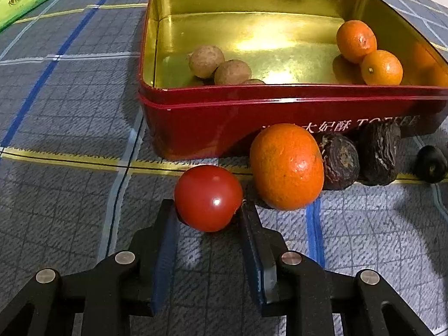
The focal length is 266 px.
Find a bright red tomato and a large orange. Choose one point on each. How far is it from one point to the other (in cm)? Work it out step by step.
Bright red tomato: pixel (209, 198), depth ~ 10.9 cm
Large orange: pixel (286, 165), depth ~ 10.7 cm
Offset across the image ~ 3.5 cm
Depth offset = 10.9 - 10.7 = 0.2 cm
Distance = sqrt(offset across the image**2 + depth offset**2) = sqrt(3.5**2 + 0.2**2) = 3.5 cm
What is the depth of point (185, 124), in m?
0.126
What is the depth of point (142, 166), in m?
0.147
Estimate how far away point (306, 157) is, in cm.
10.8
